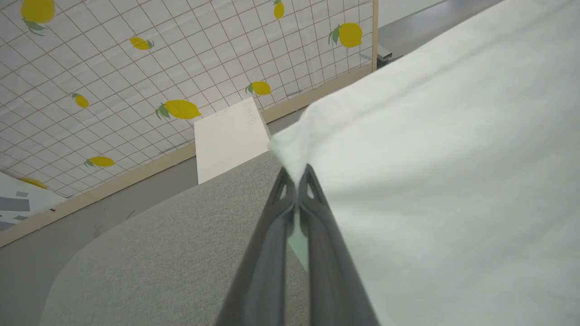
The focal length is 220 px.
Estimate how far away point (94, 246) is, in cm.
30.9
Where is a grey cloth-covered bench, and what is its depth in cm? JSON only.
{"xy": [172, 258], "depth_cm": 25.0}
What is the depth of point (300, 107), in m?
0.883
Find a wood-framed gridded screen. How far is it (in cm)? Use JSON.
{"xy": [136, 68], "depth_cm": 59.4}
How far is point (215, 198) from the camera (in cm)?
28.7
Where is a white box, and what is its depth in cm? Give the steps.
Location: (228, 138)
Edge pixels: (196, 153), (263, 121)
Size in the image = √((263 - 196)² + (153 - 121)²) = 74 px
True size ≈ 22.9 cm
Depth = focal length × true size / size in the image = 220 × 22.9 / 74 = 68.1 cm
